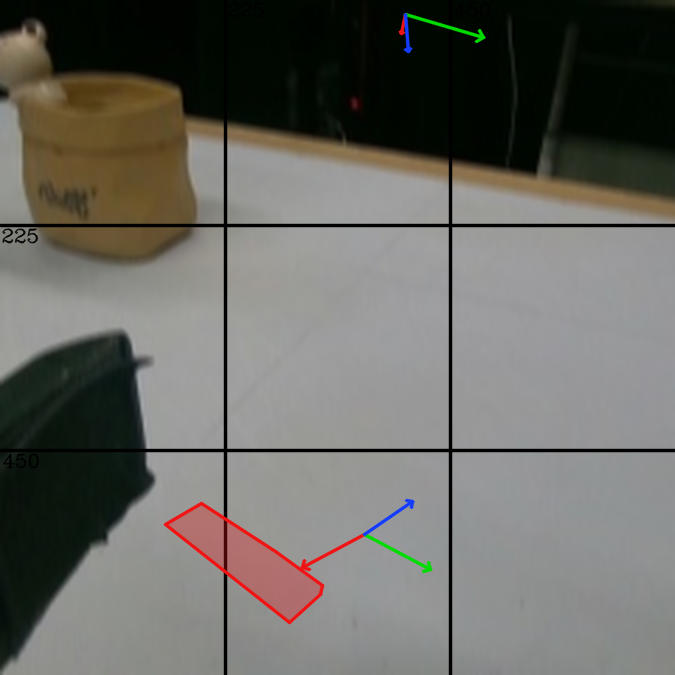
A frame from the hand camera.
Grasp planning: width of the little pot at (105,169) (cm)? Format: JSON {"estimate_cm": 7.9}
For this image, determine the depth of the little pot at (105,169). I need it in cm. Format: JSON {"estimate_cm": 28.6}
